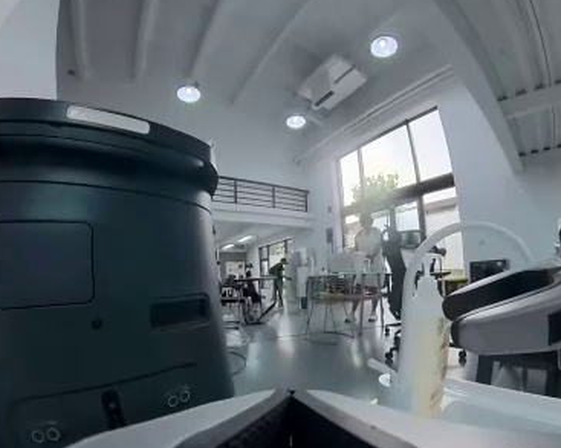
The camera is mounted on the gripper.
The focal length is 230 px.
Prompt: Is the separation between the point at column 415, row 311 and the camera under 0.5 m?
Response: yes

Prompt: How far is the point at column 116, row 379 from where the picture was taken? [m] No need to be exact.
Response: 0.26 m

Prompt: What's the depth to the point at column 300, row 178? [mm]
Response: 6760 mm

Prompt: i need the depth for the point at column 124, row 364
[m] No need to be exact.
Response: 0.28 m

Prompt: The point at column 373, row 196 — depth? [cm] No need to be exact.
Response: 577 cm

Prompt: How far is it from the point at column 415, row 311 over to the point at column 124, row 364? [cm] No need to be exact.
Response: 47 cm

